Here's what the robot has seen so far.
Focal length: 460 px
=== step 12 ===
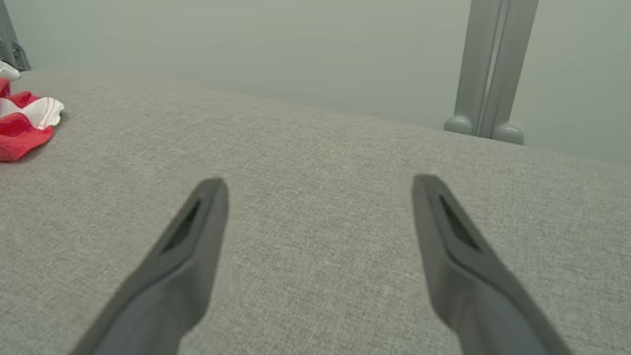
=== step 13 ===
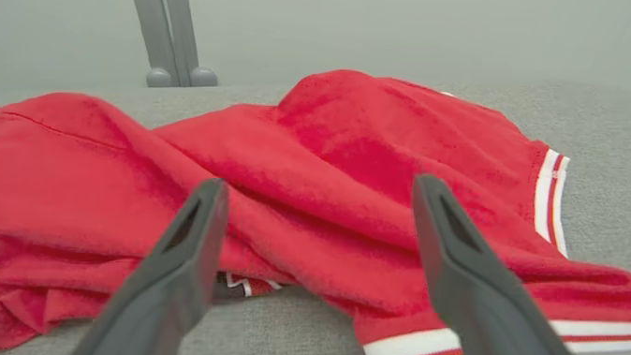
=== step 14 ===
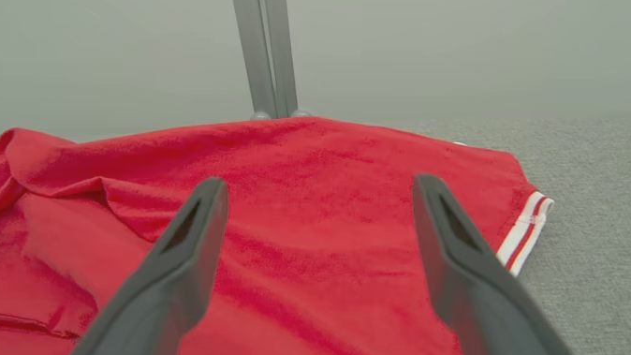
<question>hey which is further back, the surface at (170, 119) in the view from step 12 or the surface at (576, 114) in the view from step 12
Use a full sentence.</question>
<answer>Of the surface at (170, 119) in the view from step 12 and the surface at (576, 114) in the view from step 12, the one sitting further away is the surface at (576, 114) in the view from step 12.</answer>
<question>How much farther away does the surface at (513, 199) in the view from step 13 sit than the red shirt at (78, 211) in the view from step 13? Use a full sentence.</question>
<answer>The depth offset of the surface at (513, 199) in the view from step 13 relative to the red shirt at (78, 211) in the view from step 13 is 6.6cm.</answer>
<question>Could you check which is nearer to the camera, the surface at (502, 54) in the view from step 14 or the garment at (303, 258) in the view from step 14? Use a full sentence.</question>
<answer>In the comparison between the surface at (502, 54) in the view from step 14 and the garment at (303, 258) in the view from step 14, the closer to the camera is the garment at (303, 258) in the view from step 14.</answer>
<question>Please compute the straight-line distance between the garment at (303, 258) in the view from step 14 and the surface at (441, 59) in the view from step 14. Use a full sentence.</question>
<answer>The distance from the garment at (303, 258) in the view from step 14 to the surface at (441, 59) in the view from step 14 is 51.7cm.</answer>
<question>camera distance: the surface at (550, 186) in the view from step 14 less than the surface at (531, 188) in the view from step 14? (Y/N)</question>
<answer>N.</answer>
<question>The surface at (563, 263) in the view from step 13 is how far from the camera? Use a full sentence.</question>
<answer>The depth of the surface at (563, 263) in the view from step 13 is 18.0cm.</answer>
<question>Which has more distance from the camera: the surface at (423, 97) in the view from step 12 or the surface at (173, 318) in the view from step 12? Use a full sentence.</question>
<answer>Comparing how far the surface at (173, 318) in the view from step 12 and the surface at (423, 97) in the view from step 12 are from the camera, the farther is the surface at (423, 97) in the view from step 12.</answer>
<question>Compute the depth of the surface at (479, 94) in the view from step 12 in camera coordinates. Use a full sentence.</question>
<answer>The depth of the surface at (479, 94) in the view from step 12 is 63.0cm.</answer>
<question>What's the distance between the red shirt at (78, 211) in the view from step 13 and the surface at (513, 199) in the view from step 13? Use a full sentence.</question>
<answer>The distance of the red shirt at (78, 211) in the view from step 13 from the surface at (513, 199) in the view from step 13 is about 24.6cm.</answer>
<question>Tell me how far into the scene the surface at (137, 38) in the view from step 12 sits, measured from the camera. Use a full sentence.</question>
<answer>The range from the camera to the surface at (137, 38) in the view from step 12 is 83.4cm.</answer>
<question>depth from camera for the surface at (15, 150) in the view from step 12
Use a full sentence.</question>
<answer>The camera sees the surface at (15, 150) in the view from step 12 at a depth of 32.3cm.</answer>
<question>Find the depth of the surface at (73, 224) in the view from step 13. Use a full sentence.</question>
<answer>The image puts the surface at (73, 224) in the view from step 13 at a depth of 21.4cm.</answer>
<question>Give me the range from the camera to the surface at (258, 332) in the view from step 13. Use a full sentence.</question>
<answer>The surface at (258, 332) in the view from step 13 is at a depth of 22.2cm.</answer>
